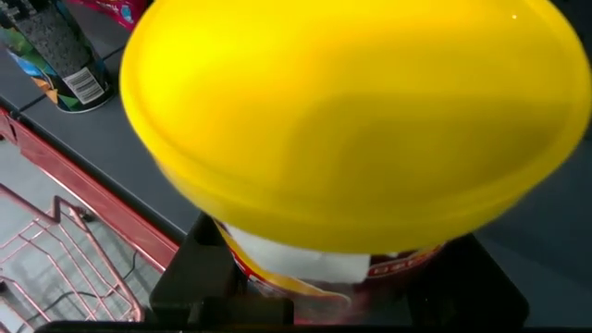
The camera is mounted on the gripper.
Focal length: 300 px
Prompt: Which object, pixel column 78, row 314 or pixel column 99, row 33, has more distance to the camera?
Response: Pixel column 78, row 314

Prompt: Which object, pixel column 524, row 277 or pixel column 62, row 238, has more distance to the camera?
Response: Pixel column 62, row 238

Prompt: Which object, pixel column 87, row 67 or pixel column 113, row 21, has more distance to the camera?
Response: Pixel column 113, row 21

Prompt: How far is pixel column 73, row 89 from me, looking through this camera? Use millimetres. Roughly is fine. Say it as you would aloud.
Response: Two hundred eighty-eight millimetres

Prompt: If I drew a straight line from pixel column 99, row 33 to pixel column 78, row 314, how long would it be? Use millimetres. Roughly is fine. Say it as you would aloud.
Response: One thousand fifty-three millimetres

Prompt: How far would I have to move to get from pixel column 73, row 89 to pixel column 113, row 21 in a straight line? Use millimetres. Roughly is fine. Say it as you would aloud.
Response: One hundred seventy-eight millimetres

